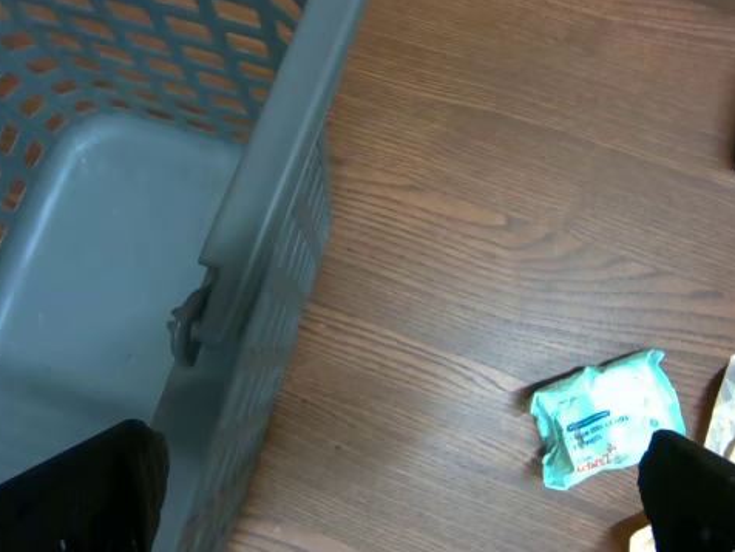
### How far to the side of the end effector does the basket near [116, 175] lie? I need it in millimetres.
From here, 226 mm left.

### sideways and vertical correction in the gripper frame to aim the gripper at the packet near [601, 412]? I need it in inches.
It's 5.9 in right and 7.0 in down.

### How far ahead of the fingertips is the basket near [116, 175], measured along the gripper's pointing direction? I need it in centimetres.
Close to 32.3 cm.

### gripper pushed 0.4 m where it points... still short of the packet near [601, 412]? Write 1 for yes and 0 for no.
0

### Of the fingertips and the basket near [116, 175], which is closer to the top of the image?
The basket near [116, 175] is nearer the top of the image than the fingertips.

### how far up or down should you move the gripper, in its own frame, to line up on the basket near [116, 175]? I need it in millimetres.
Shift 32 mm down.

